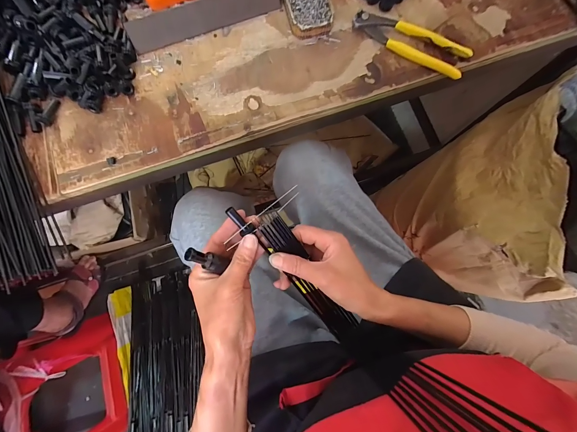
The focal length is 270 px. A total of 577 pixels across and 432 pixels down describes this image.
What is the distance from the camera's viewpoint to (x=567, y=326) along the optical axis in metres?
0.713

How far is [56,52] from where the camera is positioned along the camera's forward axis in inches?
14.27

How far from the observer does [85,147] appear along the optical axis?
35.8cm

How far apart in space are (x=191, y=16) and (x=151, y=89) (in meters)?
0.119

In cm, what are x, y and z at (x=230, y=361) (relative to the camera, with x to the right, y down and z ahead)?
(-5.8, 14.3, 26.6)

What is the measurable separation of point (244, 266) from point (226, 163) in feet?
2.795

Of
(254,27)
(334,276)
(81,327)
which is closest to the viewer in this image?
(334,276)

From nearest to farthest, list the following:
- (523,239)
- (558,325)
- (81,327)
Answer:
(523,239) < (558,325) < (81,327)

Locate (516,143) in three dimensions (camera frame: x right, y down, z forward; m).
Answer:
(0.391, -0.125, 0.473)

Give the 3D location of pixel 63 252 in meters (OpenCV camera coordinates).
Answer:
(-0.708, 0.114, 0.836)

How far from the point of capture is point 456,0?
15.31 inches

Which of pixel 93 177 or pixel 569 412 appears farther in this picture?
pixel 93 177

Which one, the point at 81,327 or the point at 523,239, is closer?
the point at 523,239

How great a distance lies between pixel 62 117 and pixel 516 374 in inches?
22.21

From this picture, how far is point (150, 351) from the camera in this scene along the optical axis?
3.094 ft

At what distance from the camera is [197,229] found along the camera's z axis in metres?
0.403

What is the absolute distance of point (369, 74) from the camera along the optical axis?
14.81 inches

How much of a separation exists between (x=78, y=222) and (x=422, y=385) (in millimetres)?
906

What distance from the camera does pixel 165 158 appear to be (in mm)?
355

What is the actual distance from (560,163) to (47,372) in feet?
3.762

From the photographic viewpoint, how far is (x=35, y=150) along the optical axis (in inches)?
14.03

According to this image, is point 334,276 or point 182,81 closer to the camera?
point 334,276

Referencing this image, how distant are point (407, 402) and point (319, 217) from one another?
0.856 ft
